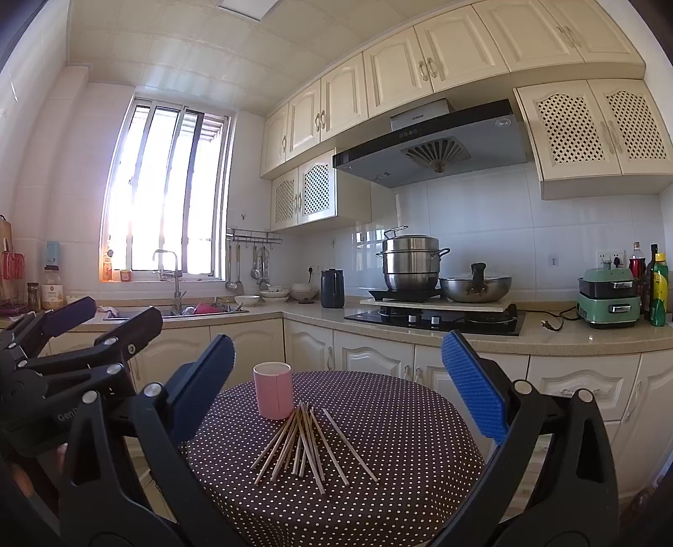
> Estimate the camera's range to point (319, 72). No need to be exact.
147 cm
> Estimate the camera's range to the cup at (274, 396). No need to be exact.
46 cm
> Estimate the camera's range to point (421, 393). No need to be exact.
57 cm
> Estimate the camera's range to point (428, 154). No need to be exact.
112 cm
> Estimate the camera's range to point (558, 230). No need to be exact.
90 cm
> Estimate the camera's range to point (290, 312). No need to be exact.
140 cm
